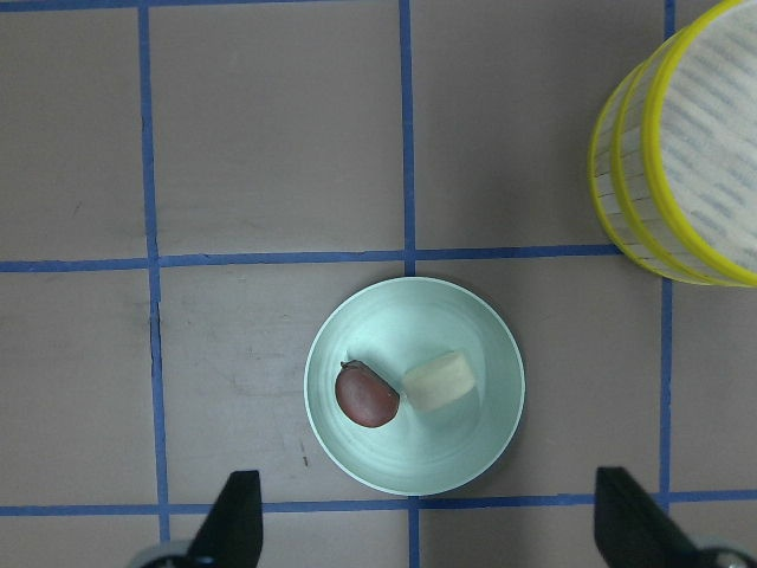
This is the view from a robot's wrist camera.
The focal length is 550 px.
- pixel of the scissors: no scissors in view
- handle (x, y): no handle visible
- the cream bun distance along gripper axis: 315 mm
